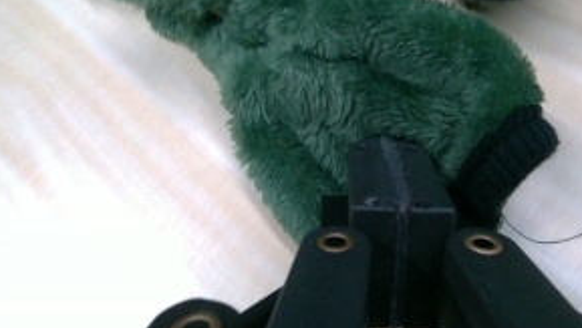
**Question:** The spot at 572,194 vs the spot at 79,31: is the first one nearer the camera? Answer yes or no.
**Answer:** Yes

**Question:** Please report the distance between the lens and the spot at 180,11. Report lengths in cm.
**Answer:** 11.0

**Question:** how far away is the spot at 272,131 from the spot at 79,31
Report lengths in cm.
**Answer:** 9.3

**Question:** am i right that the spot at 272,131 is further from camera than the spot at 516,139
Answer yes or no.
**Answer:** Yes

